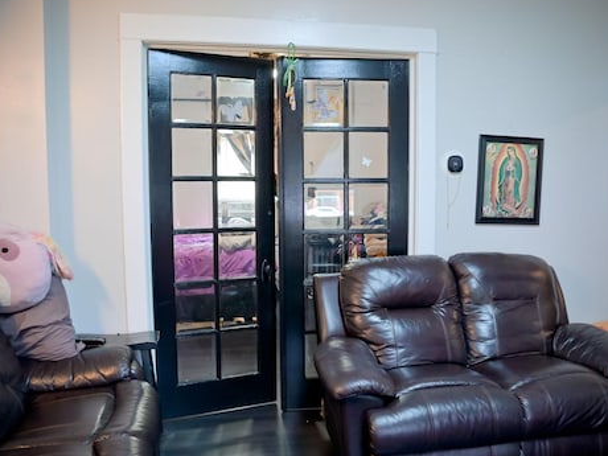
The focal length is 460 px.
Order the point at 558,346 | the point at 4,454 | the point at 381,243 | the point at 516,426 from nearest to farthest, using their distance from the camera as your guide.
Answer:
the point at 4,454 → the point at 516,426 → the point at 558,346 → the point at 381,243

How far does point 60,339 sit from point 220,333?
944mm

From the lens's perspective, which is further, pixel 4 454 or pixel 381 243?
pixel 381 243

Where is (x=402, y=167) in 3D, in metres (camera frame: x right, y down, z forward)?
(0.64, -0.40, 2.98)

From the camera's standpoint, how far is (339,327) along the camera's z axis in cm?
251

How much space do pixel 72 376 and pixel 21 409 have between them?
26cm

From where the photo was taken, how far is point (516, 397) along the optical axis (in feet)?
6.70

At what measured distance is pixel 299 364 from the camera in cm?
294

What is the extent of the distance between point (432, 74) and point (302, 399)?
7.40 ft

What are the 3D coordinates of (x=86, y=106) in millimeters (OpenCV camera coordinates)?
(-1222, -682, 2592)

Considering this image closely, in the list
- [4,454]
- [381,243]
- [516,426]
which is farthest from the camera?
[381,243]

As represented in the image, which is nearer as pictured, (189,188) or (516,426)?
(516,426)

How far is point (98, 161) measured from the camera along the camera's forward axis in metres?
2.62

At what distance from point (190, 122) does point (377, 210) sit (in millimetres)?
1298

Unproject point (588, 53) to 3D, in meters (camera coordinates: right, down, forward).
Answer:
(1.98, -1.21, 3.20)

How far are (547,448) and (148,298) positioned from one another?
2.21m

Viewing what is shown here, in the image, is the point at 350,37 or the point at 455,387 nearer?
the point at 455,387

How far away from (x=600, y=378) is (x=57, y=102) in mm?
3158

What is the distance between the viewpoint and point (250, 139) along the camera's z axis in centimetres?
290

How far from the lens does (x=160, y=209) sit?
8.90 ft

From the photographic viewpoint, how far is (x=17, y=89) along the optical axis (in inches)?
94.0

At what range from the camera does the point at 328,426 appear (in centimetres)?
241

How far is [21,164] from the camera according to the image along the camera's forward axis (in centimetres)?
239
